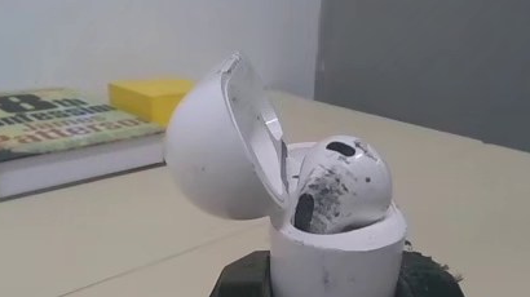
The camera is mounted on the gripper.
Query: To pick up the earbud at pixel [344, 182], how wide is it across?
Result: It measures about 0.5 inches.
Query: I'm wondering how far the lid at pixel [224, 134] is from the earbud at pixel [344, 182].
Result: It comes to 0.7 inches.
